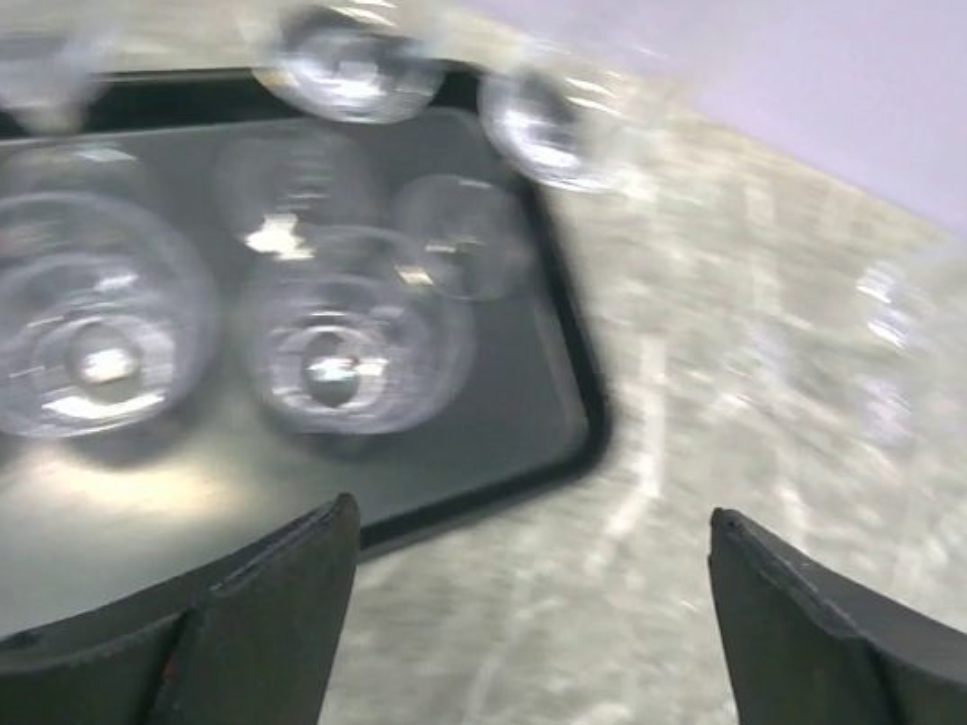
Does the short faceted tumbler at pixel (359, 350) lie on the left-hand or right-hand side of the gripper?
left

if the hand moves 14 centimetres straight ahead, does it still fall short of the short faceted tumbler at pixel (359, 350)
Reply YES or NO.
YES

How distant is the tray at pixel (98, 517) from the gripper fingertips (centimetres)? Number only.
25.1

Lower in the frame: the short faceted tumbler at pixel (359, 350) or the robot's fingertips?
the robot's fingertips

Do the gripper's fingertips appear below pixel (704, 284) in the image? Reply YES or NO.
YES

